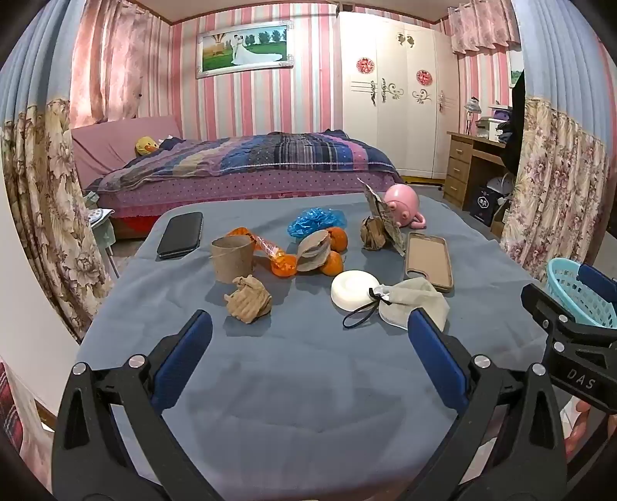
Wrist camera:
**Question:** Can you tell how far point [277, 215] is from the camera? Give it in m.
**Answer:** 0.46 meters.

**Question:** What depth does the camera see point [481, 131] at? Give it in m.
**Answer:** 1.80 meters.

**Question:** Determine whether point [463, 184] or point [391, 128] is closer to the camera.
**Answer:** Point [463, 184].

